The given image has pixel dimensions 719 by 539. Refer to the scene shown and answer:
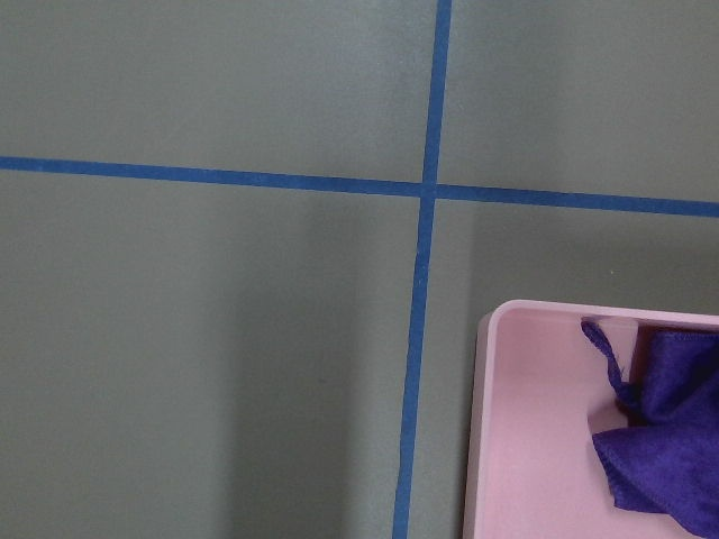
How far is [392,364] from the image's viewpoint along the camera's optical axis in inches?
14.00

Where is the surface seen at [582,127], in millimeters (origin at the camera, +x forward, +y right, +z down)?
(352, 150, -95)

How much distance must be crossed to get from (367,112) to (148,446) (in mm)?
282

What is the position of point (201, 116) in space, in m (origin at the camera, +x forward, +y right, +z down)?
(0.377, -0.116, -0.110)

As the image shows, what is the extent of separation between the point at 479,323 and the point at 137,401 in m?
0.246

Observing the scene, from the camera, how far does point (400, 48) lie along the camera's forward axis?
366 mm

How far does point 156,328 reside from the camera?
372mm

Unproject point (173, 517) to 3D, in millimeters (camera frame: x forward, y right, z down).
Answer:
(364, -131, 175)

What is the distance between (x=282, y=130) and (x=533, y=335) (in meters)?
0.224

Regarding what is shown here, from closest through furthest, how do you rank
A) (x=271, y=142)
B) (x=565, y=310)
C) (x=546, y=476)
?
(x=565, y=310) → (x=546, y=476) → (x=271, y=142)

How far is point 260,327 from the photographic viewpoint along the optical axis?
0.365 metres

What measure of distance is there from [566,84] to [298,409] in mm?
289

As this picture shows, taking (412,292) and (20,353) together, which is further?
(20,353)

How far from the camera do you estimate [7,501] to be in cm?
37.7

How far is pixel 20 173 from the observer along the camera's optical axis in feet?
1.274

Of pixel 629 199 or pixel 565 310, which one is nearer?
pixel 565 310

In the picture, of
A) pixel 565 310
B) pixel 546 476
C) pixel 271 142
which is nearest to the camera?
pixel 565 310

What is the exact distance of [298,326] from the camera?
36.2 cm

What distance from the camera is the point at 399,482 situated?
351mm

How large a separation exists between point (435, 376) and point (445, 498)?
8.1 centimetres

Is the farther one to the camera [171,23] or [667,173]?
[171,23]

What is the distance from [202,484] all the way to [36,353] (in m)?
0.156

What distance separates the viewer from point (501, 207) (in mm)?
354
